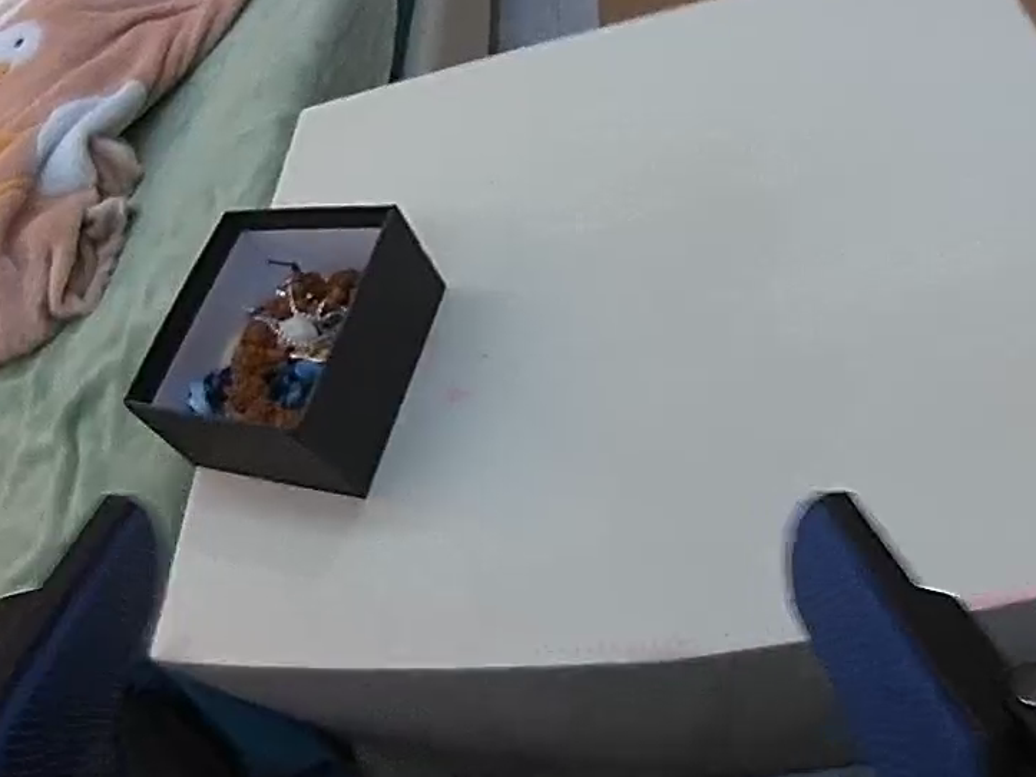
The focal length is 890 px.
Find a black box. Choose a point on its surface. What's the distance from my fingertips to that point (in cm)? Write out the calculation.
Where the fingertips would meet: at (477, 511), depth: about 12.9 cm
Black box: at (331, 447), depth: about 33.7 cm
Forward = object depth - fingertip depth = 33.7 - 12.9 = 20.8 cm
Right of the fingertips: about -5.5 cm
Down from the fingertips: about 3.4 cm
Total distance = sqrt(forward^2 + right^2 + down^2) = sqrt(20.8^2 + (-5.5)^2 + 3.4^2) = 21.8 cm
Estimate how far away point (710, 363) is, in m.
0.334
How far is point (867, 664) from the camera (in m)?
0.084
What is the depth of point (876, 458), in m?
0.279
